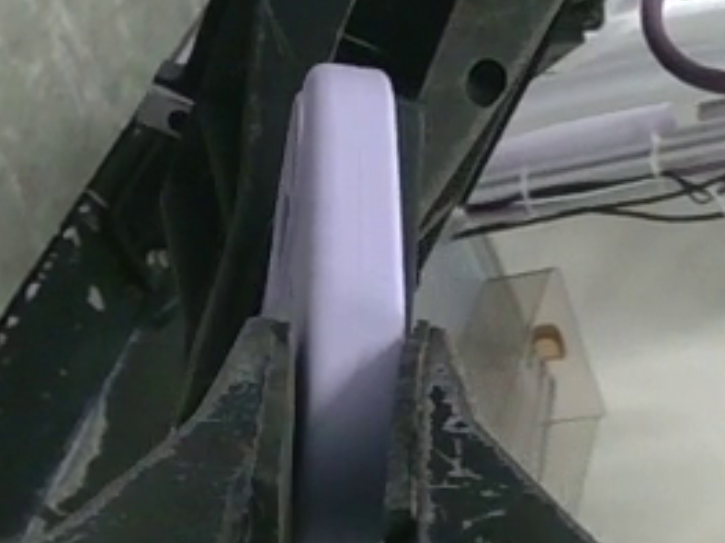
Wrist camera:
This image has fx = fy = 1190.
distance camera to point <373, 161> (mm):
155
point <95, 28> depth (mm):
608
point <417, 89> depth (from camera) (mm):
229
